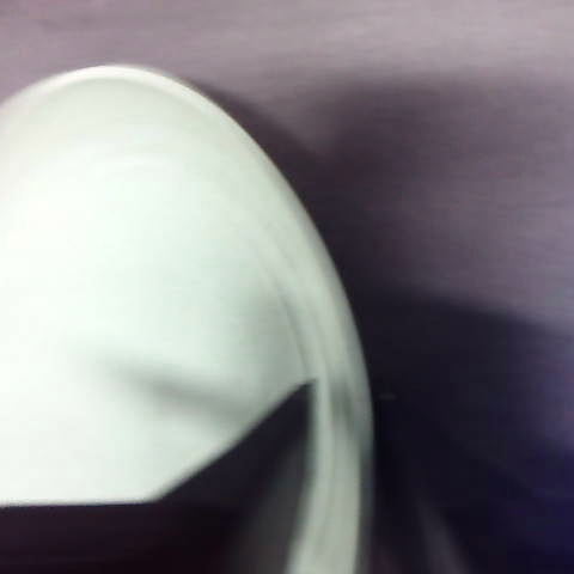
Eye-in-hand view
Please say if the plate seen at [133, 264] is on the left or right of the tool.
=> Pretty sure it's left.
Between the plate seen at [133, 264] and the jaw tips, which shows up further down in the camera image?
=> The jaw tips are further down in the camera image.
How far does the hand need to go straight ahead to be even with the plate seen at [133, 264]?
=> 0.048 m in the pointing direction.
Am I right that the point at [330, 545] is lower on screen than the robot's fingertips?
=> Yes.
